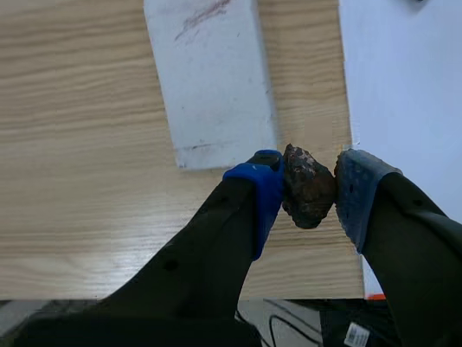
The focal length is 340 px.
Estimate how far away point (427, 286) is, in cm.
8.8
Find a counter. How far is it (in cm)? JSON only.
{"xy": [79, 211], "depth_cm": 23.6}
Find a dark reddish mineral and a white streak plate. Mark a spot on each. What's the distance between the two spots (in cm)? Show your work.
Dark reddish mineral: pixel (309, 187), depth: about 13.5 cm
White streak plate: pixel (209, 72), depth: about 18.5 cm
Gap across the image: about 7.7 cm
Depth gap = 18.5 - 13.5 = 5.0 cm
Distance = sqrt(gap across the image^2 + depth gap^2) = sqrt(7.7^2 + 5.0^2) = 9.2 cm
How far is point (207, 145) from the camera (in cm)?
19.4
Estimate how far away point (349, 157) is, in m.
0.13
